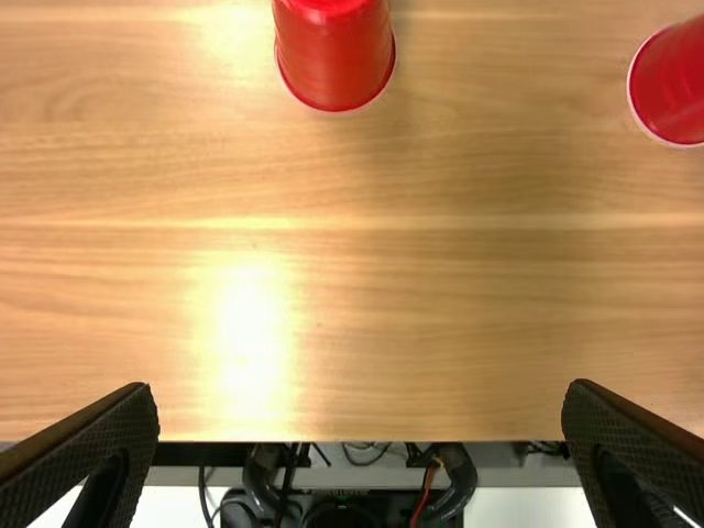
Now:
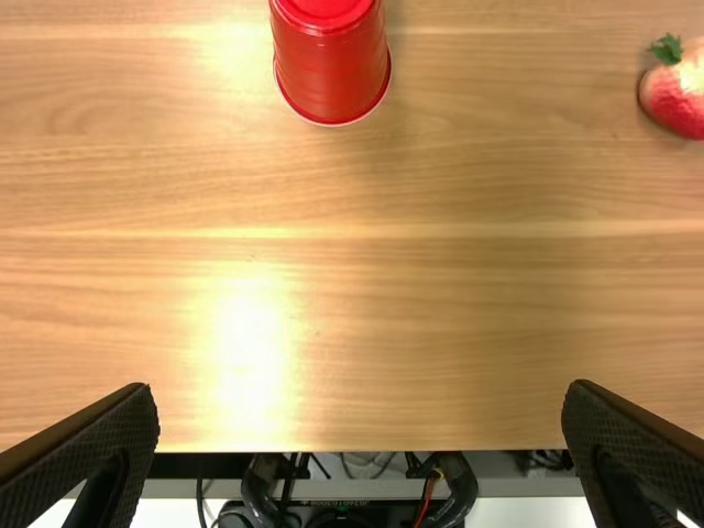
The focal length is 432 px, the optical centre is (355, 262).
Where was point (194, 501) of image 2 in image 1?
[196, 488]
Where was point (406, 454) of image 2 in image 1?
[406, 444]
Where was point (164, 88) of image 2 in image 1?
[163, 74]
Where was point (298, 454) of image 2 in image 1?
[299, 444]
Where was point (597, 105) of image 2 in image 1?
[606, 94]
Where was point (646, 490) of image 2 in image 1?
on the gripper
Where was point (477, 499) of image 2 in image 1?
[477, 489]
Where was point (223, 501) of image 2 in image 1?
[225, 488]
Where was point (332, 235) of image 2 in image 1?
[334, 226]
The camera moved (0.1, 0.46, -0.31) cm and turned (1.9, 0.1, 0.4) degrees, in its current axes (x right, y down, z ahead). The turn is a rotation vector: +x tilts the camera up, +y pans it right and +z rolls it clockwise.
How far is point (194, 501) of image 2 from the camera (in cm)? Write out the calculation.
Match in image 1: (196, 488)
Lens distortion: small
With the camera's turn undone = (196, 488) rotated by (-1.9, -0.1, -0.4) degrees = (194, 508)
Parallax in y = 508 - 501 = 7 px, too small to triangulate
Estimated depth: about 35.2 cm
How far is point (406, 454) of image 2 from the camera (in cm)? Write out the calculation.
Match in image 1: (406, 444)
Lens distortion: small
With the camera's turn undone = (406, 444) rotated by (-1.9, -0.1, -0.4) degrees = (407, 461)
Parallax in y = 461 - 454 = 7 px, too small to triangulate
Estimated depth: about 36.1 cm
